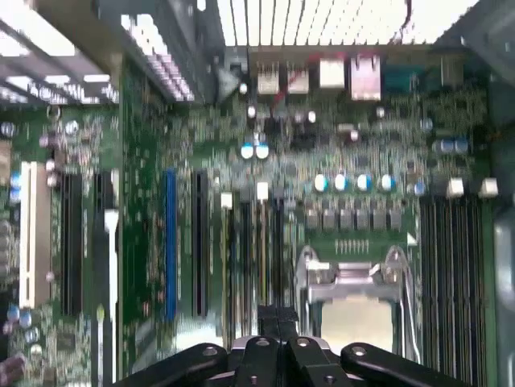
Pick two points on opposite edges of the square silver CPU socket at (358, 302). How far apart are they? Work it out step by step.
Real size ≈ 7.2 cm
Opposite edges: (297, 302), (412, 302)
Size in the image = 412 − 297 = 115 px
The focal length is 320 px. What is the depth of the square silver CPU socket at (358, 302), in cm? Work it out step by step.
Distance = focal length × real size ÷ size in the image = 320 × 7.2 ÷ 115 = 20.0 cm
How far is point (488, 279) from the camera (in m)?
0.20
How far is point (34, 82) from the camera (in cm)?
18.5
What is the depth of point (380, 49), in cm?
17.9
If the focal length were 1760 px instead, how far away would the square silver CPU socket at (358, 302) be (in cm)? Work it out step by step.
Distance = focal length × real size ÷ size in the image = 1760 × 7.2 ÷ 115 = 110.2 cm
